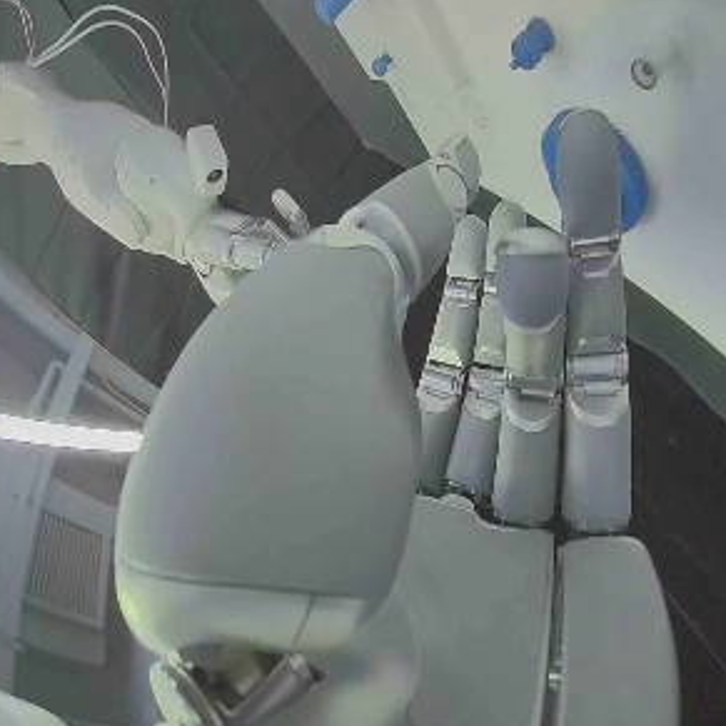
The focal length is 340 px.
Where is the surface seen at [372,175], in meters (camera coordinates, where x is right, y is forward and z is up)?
(0.032, 1.082, 0.510)

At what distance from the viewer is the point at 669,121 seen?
77mm

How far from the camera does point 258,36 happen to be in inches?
30.07

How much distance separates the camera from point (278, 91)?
2.826 feet

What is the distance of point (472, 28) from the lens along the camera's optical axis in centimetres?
13.4

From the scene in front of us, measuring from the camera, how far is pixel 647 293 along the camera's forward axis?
0.526ft

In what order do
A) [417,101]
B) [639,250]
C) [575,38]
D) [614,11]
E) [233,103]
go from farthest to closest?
[233,103], [417,101], [639,250], [575,38], [614,11]

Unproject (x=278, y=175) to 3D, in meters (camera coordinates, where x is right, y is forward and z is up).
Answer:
(-0.277, 0.998, 0.473)

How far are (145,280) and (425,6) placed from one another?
1.176m

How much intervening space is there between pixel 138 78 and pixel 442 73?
3.493 feet

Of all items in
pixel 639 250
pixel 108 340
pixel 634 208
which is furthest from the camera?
pixel 108 340

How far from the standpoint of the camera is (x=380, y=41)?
0.698 ft

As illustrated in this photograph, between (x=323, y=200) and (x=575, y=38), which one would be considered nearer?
(x=575, y=38)

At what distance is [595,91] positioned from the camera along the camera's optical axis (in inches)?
3.96

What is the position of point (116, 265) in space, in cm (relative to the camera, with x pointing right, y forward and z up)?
(-84.6, 96.5, 23.4)

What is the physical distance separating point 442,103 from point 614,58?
15.8 centimetres

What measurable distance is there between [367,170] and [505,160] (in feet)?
3.140

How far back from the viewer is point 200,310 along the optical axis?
1.133 metres

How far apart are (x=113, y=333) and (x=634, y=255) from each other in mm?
1408

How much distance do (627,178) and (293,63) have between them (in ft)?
3.329

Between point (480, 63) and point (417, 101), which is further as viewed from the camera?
point (417, 101)

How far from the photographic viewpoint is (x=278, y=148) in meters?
0.954

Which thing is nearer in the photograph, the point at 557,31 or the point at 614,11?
the point at 614,11
